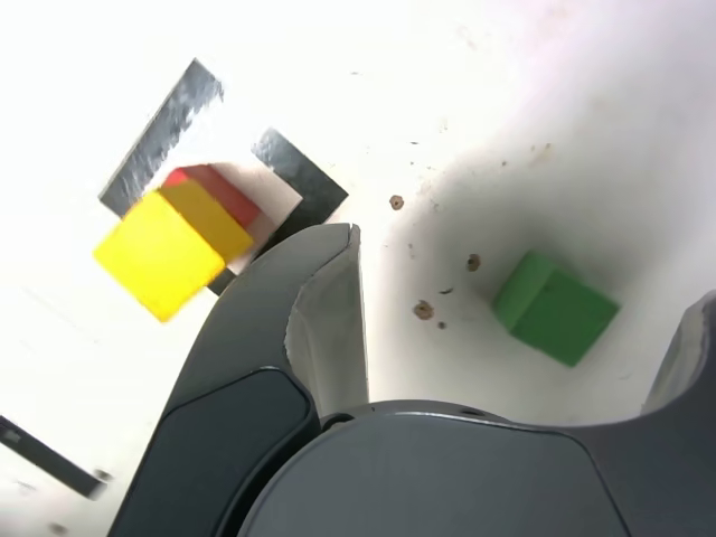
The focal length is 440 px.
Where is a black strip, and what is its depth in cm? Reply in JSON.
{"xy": [197, 88], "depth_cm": 22.9}
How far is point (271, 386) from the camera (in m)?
0.07
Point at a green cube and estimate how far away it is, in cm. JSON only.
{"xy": [557, 316], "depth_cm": 21.2}
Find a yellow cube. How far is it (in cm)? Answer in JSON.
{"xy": [177, 237], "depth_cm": 16.8}
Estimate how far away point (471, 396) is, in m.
0.27
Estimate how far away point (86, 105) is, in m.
0.23
